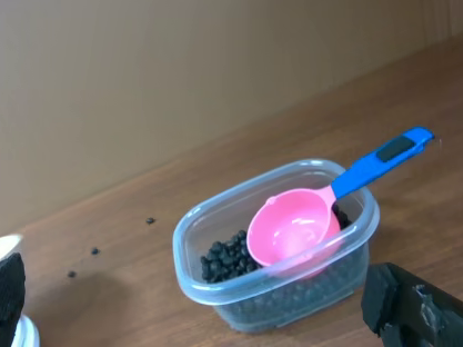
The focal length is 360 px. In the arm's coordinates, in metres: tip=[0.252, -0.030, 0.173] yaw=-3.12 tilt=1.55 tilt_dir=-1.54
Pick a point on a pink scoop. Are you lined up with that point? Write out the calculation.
Pink scoop: pixel (292, 229)
Spot straight below the gripper: below the image
Offset right in the image ≈ 0.025 m
Offset up in the image ≈ 0.170 m
Image right, in the arm's axes = (cos(yaw), sin(yaw)) = (cos(-3.12), sin(-3.12)) = (-1.000, -0.022)
Image up, in the arm's axes = (-sin(yaw), cos(yaw)) = (0.022, -1.000)
Move = offset right × image right + offset up × image up = 0.025 × (-1.000, -0.022) + 0.170 × (0.022, -1.000) = (-0.021, -0.171) m
Goal = tip + move = (0.252, -0.030) + (-0.021, -0.171) = (0.231, -0.201) m
Distance to move = √((-0.021)² + (-0.171)²) = 0.172 m
Lined up (within 0.02 m)? 0.172 ≥ 0.02, so no
